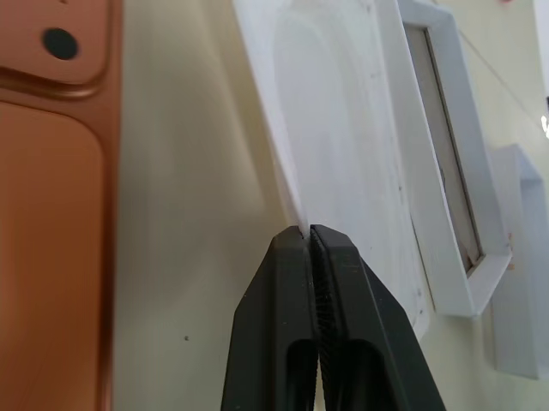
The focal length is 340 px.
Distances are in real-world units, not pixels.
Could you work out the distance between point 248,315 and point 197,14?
Approx. 0.104 m.
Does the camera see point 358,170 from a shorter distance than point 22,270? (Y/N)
N.
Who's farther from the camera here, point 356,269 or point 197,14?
Point 197,14.
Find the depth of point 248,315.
Approx. 0.065 m.
